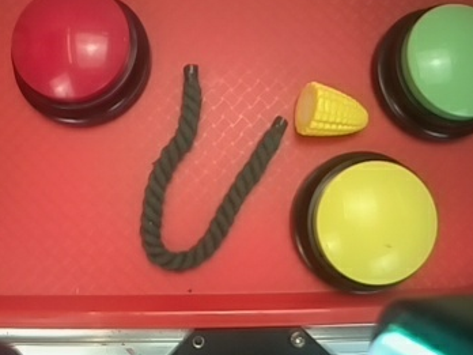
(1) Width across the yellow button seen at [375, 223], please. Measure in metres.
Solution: 0.072 metres.
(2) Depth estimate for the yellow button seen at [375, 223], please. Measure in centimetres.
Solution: 25.3 centimetres.
